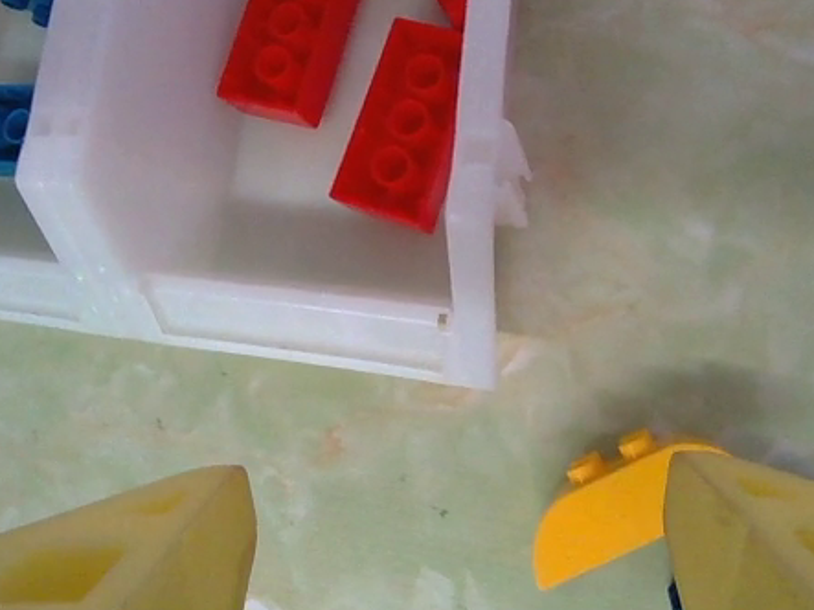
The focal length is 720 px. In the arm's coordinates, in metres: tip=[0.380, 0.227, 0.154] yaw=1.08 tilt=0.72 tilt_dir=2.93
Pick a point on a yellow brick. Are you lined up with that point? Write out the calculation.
Yellow brick: at (603, 517)
Where the gripper would land, going straight down: (561, 433)
Gap right in the image ≈ 0.012 m
Gap up in the image ≈ -0.021 m
Image right, in the arm's axes = (cos(yaw), sin(yaw)) = (cos(1.08), sin(1.08)) = (0.471, 0.882)
Image up, in the arm's axes = (-sin(yaw), cos(yaw)) = (-0.882, 0.471)
Move = gap right × image right + gap up × image up = 0.012 × (0.471, 0.882) + (-0.021) × (-0.882, 0.471) = (0.024, 0.001) m
New position = tip + move = (0.380, 0.227) + (0.024, 0.001) = (0.404, 0.228) m
Length of the move = √(0.024² + 0.001²) = 0.024 m
Lined up (within 0.02 m)? 0.024 ≥ 0.02, so no
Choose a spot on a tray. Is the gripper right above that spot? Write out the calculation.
Tray: at (482, 46)
Where the gripper would land, going straight down: (561, 433)
Gap right in the image ≈ -0.005 m
Gap up in the image ≈ 0.092 m
Image right, in the arm's axes = (cos(yaw), sin(yaw)) = (cos(1.08), sin(1.08)) = (0.471, 0.882)
Image up, in the arm's axes = (-sin(yaw), cos(yaw)) = (-0.882, 0.471)
Move = gap right × image right + gap up × image up = -0.005 × (0.471, 0.882) + 0.092 × (-0.882, 0.471) = (-0.083, 0.039) m
New position = tip + move = (0.380, 0.227) + (-0.083, 0.039) = (0.297, 0.266) m
Length of the move = √((-0.083)² + 0.039²) = 0.092 m
Lined up (within 0.02 m)? 0.092 ≥ 0.02, so no
